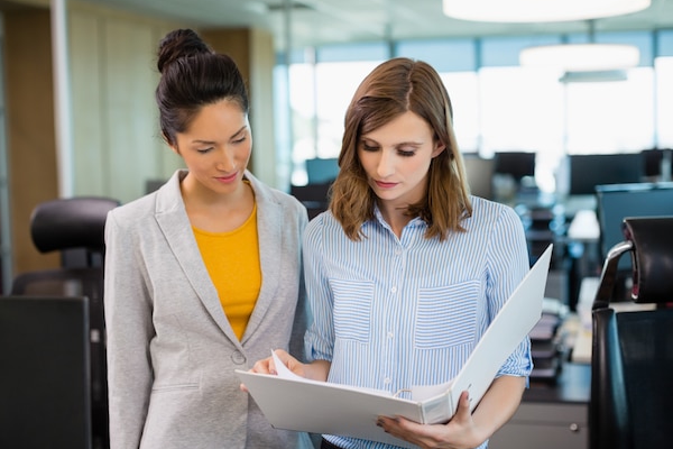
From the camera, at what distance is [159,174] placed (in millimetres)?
9135

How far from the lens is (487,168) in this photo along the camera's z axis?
636cm

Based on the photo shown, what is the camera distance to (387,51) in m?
11.3

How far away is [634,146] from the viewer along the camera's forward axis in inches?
430

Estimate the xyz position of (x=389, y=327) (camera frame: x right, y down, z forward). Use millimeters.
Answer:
(97, 186, 1676)

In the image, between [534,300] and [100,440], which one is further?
[100,440]

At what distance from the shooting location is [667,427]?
6.84 feet

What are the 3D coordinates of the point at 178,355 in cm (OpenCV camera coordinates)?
(-31, 26, 183)

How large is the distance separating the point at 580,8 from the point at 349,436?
5.03 feet

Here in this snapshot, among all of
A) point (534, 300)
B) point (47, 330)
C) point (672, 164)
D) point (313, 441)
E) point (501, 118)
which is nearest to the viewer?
point (47, 330)

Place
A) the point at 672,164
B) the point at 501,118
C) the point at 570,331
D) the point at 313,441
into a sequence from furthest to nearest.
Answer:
the point at 501,118 → the point at 672,164 → the point at 570,331 → the point at 313,441

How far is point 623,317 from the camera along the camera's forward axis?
2.11 meters

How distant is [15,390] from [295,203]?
803 millimetres

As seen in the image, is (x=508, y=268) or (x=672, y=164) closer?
(x=508, y=268)

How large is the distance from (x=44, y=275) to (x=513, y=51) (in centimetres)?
911

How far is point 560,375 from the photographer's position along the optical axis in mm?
3068

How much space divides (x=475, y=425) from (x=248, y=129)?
76 centimetres

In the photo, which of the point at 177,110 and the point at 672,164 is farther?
the point at 672,164

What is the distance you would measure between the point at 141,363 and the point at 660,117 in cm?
890

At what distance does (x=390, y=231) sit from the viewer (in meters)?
1.74

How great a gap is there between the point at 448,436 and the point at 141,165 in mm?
7667

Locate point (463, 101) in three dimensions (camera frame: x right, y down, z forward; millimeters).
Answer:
(1613, -1556, 11704)

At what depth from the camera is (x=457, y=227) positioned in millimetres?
1708
